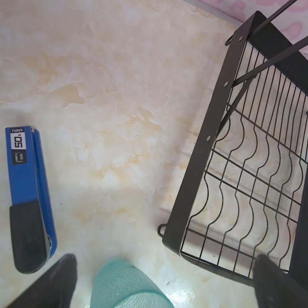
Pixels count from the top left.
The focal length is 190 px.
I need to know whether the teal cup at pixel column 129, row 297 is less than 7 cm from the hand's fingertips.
no
